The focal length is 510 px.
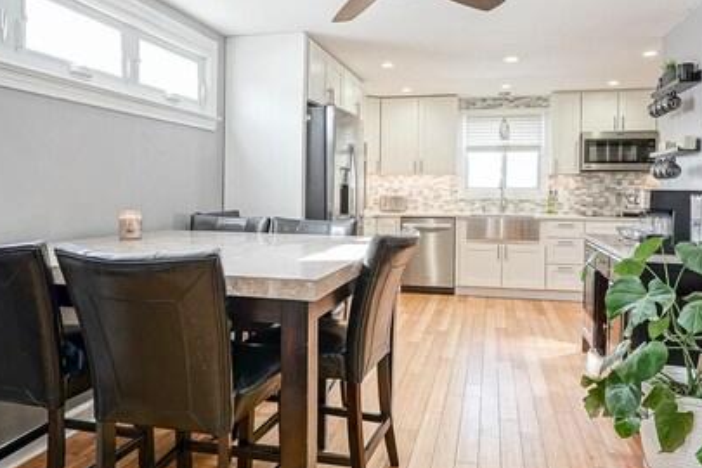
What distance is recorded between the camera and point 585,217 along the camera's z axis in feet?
17.5

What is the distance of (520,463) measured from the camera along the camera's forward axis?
2264 millimetres

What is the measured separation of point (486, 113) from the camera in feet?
20.1

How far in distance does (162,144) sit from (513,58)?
303 centimetres

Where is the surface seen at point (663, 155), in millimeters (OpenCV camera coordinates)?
(2110, -537, 3370)

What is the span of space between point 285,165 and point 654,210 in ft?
8.21

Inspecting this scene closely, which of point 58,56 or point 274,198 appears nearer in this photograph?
point 58,56

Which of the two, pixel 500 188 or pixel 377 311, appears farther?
pixel 500 188

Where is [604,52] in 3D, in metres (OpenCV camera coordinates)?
(2.12, -1.52, 4.13)

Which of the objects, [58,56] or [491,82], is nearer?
[58,56]

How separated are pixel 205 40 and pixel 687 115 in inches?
130

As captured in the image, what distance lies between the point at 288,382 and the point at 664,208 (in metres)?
2.67

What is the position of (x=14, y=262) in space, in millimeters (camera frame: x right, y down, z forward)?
(-904, 73, 1412)

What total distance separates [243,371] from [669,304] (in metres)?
1.58

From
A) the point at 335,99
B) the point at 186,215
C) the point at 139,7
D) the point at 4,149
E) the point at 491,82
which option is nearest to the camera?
the point at 4,149

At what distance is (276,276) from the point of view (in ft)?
4.70

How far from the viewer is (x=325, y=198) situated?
3860 millimetres

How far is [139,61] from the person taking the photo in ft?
9.87

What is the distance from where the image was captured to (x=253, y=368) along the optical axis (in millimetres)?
1599

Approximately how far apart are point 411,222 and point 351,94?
170 cm

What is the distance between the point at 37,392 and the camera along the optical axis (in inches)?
62.1

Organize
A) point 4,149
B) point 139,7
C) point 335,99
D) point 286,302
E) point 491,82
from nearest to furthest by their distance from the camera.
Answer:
1. point 286,302
2. point 4,149
3. point 139,7
4. point 335,99
5. point 491,82

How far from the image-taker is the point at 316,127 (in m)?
3.85
